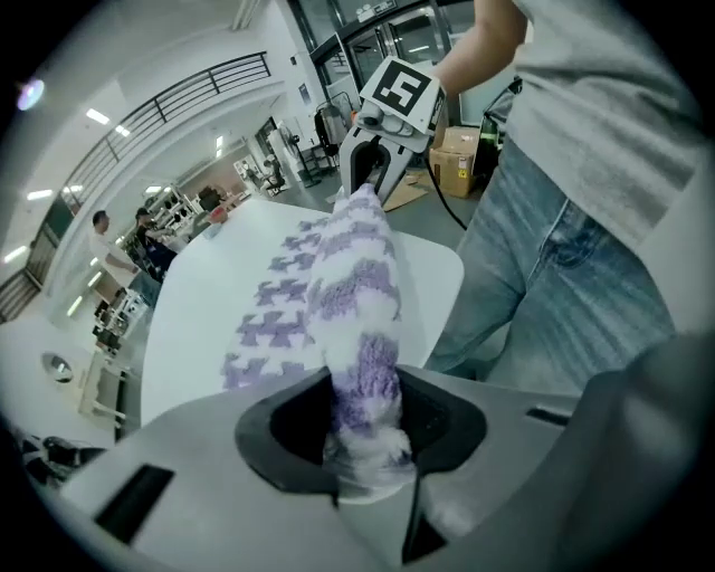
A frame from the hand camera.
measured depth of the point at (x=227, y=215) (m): 0.690
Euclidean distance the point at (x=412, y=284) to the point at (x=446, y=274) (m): 0.048
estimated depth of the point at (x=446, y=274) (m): 0.205
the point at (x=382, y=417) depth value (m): 0.066
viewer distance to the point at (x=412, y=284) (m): 0.207
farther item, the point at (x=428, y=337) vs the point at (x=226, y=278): point at (x=226, y=278)
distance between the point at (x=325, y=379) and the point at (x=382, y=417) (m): 0.033
